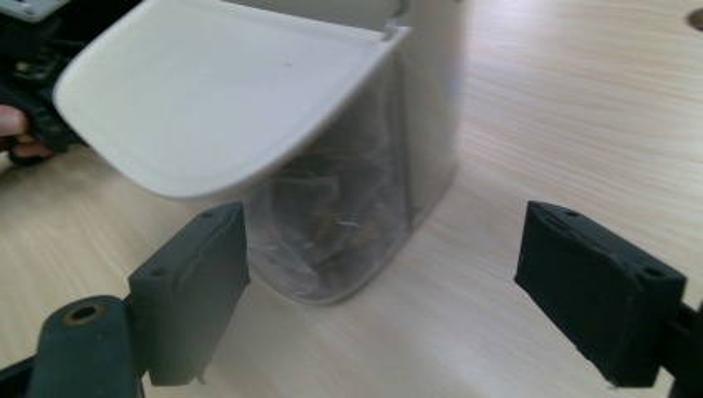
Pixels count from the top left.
- For this image, determine the depth of the white lid at (236, 90). I need it in m. No need to be exact.
- about 0.13m
- For this image, determine the depth of the surface at (360, 110). I need it in m. No need to be exact.
- about 0.13m
- For this image, determine the depth of the surface at (662, 214). I need it in m. No need to be exact.
- about 0.19m
- For this image, determine the depth of the surface at (111, 252). I need it in m. No need to be exact.
- about 0.25m
